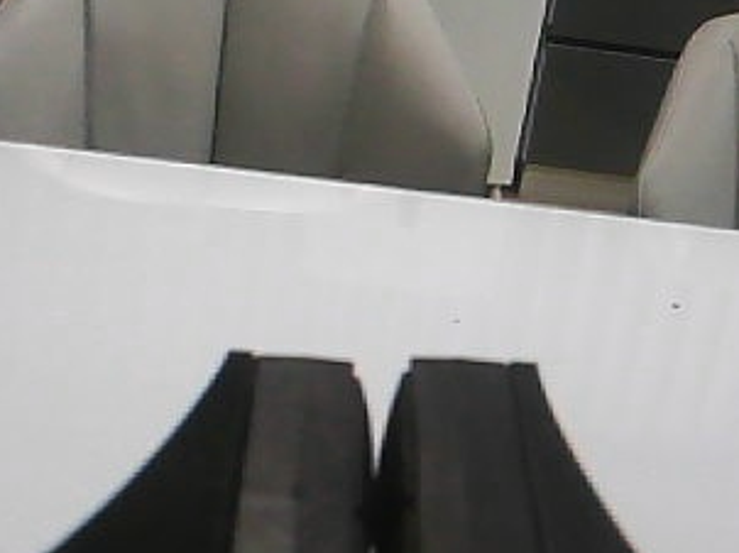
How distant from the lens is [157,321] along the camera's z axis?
2.118ft

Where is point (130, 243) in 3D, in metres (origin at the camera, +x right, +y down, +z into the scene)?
(-0.147, -0.021, 0.744)

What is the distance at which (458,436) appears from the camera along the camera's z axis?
0.337ft

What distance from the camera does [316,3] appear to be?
1.171 meters

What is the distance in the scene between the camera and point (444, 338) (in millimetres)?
680

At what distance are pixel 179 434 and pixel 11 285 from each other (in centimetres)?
58.6

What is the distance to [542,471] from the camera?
9.9 centimetres

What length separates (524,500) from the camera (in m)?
0.095

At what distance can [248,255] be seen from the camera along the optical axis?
0.756m

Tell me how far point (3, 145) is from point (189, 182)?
0.143 m

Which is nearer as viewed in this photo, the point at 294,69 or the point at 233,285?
the point at 233,285

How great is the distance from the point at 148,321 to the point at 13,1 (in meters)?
0.556

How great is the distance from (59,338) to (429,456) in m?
0.536

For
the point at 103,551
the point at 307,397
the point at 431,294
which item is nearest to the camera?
the point at 103,551

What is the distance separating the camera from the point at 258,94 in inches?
46.67

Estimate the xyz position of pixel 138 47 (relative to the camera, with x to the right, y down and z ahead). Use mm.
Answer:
(-222, -220, 1142)

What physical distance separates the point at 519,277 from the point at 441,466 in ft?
2.287

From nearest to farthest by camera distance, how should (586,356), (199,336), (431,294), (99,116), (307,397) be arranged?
(307,397) → (199,336) → (586,356) → (431,294) → (99,116)

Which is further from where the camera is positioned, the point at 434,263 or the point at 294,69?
the point at 294,69

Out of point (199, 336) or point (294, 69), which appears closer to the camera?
point (199, 336)

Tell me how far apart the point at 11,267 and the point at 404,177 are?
1.709ft

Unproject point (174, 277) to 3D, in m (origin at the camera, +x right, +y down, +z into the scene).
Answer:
(-0.114, 0.000, 0.706)

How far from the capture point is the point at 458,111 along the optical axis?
3.679 feet
